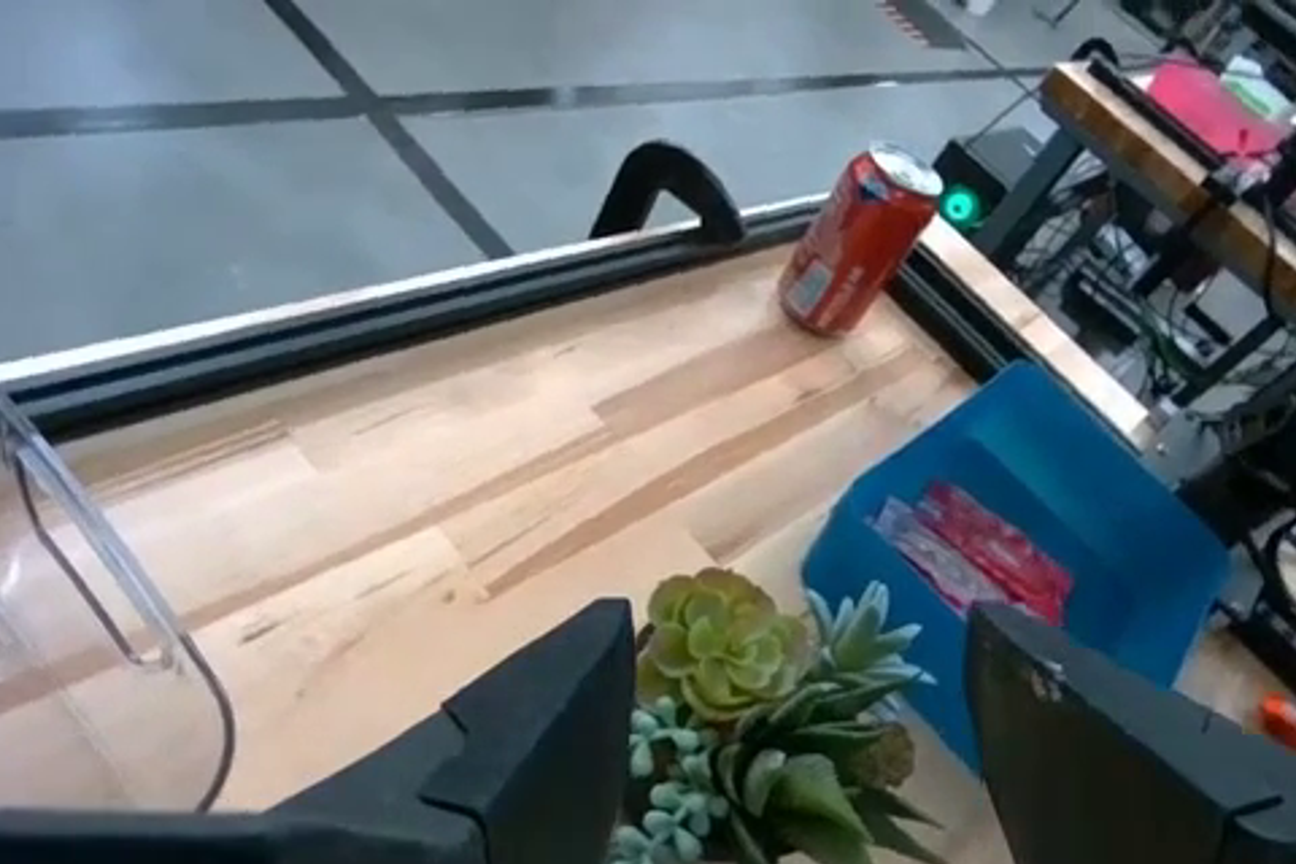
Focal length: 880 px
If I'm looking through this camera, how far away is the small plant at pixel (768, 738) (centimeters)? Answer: About 29.6 cm.
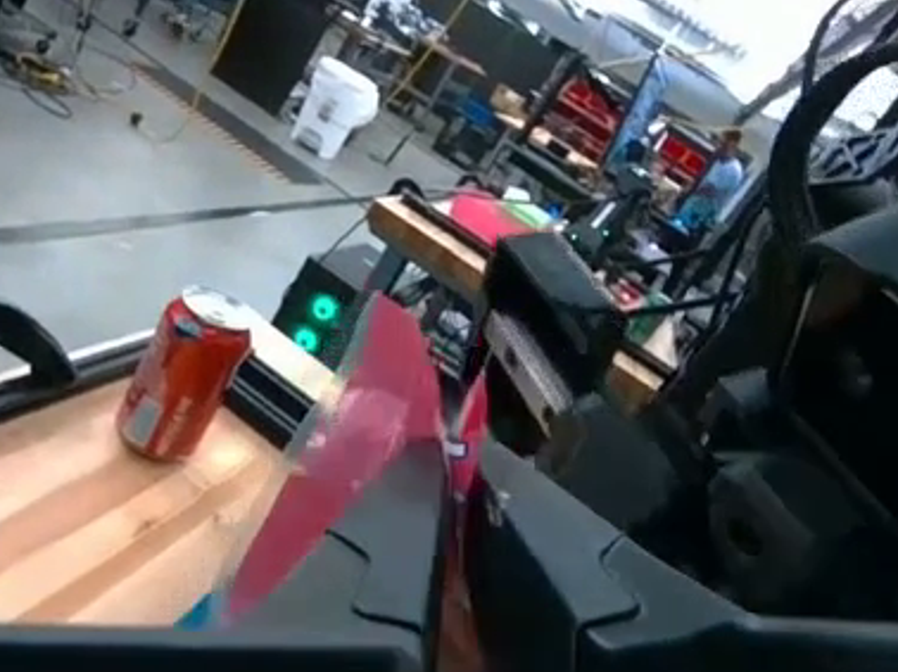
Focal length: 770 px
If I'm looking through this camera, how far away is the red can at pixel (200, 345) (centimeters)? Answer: About 53.2 cm.
